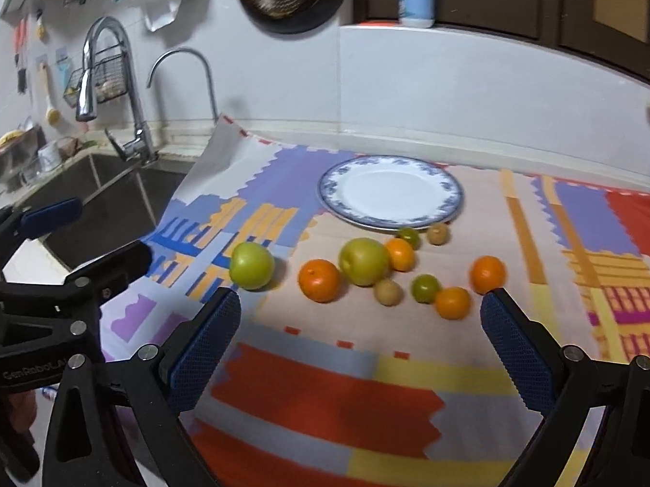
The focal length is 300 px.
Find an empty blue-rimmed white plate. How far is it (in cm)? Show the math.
Location: (390, 190)
Endpoints: (318, 194), (464, 194)
Size in pixels = 464 - 318 = 146 px
Real size ≈ 21.5 cm
Distance = focal length · real size / size in pixels = 300 · 21.5 / 146 = 44.2 cm
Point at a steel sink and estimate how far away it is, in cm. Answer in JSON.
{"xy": [115, 198], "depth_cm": 53.4}
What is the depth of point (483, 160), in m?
0.507
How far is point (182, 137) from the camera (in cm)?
65.0
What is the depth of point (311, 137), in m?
0.570
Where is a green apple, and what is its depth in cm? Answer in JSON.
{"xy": [251, 266], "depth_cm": 26.8}
